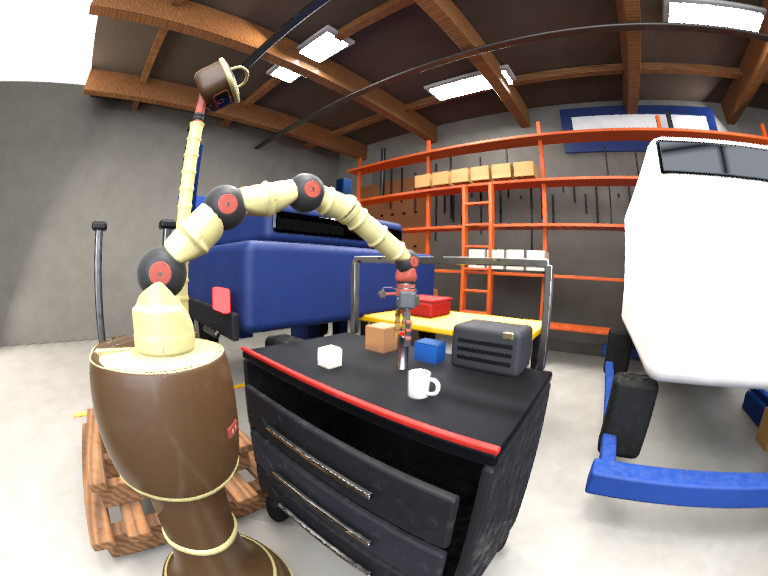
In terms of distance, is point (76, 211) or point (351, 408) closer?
point (351, 408)

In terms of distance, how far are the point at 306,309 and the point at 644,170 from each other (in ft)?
8.44

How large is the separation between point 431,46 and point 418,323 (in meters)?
3.68

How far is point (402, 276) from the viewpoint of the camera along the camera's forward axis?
1.02m

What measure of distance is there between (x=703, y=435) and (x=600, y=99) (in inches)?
202.15

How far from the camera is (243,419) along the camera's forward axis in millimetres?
2262

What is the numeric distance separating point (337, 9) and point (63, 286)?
19.128 feet

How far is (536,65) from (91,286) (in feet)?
25.93

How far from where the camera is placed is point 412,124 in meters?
5.25

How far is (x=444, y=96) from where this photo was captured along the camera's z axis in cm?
440.4

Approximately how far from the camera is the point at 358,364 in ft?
3.59

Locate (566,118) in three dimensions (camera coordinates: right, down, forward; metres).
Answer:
(3.088, -2.868, 4.088)

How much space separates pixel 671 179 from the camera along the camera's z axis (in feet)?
3.49

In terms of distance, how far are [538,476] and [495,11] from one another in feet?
14.78

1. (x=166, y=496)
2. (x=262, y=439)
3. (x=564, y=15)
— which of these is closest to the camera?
(x=166, y=496)

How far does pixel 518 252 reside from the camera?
405.1cm

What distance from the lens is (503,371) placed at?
94.8 cm

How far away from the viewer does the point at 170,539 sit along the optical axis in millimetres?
541

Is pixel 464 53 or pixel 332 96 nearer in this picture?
pixel 464 53

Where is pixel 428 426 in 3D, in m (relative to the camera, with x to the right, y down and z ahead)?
(0.095, 0.297, 0.617)

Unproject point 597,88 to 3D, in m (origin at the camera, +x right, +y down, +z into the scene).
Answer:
(3.439, -3.213, 3.442)

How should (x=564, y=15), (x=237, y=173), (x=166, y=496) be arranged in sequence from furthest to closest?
1. (x=237, y=173)
2. (x=564, y=15)
3. (x=166, y=496)

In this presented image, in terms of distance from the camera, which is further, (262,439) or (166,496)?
(262,439)
